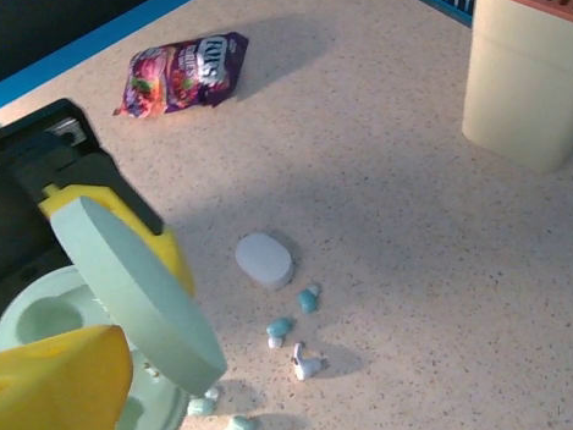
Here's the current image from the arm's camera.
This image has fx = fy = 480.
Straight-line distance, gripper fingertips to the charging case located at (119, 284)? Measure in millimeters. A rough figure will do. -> The charging case is 54 mm away.
